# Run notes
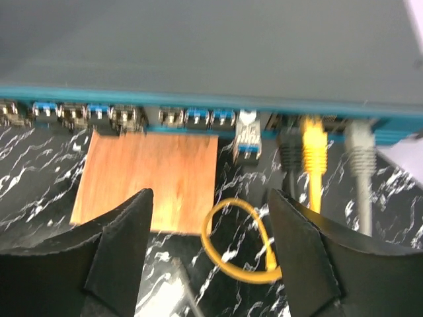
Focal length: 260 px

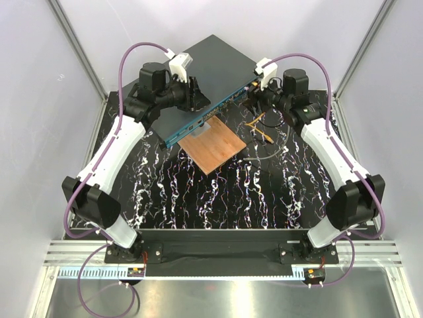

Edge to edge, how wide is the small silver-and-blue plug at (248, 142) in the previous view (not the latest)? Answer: Just about 1.4 cm.
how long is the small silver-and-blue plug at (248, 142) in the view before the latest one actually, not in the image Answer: About 3.0 cm, I think.
